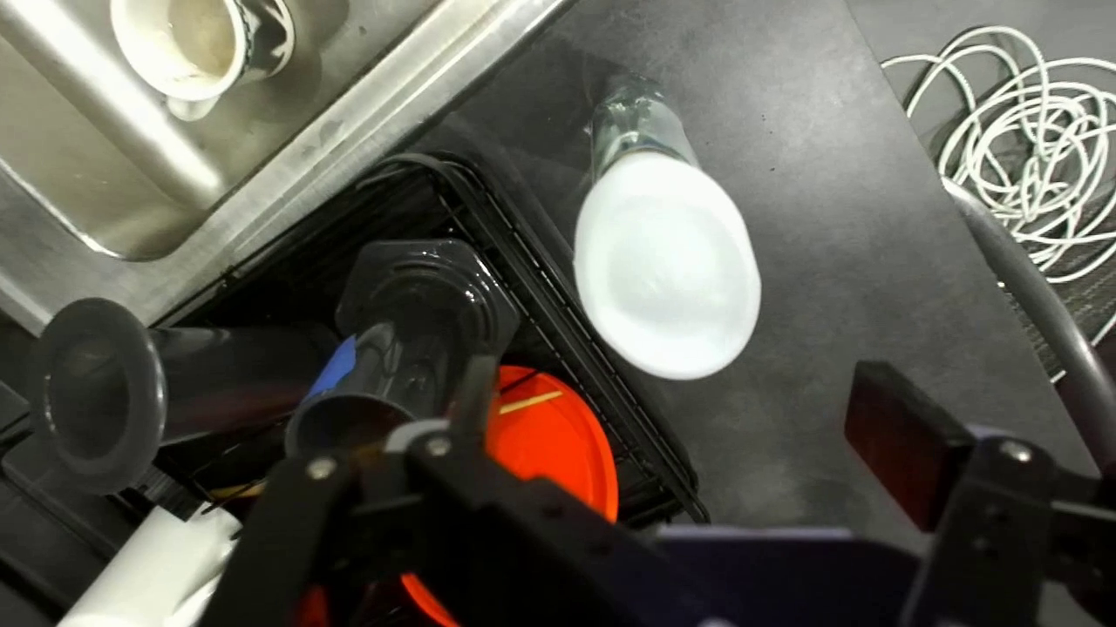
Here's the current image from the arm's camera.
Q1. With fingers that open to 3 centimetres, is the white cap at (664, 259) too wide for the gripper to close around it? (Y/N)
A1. Y

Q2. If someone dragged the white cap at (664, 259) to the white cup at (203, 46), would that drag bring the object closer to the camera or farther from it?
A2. farther

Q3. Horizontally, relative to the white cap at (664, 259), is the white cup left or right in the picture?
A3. left

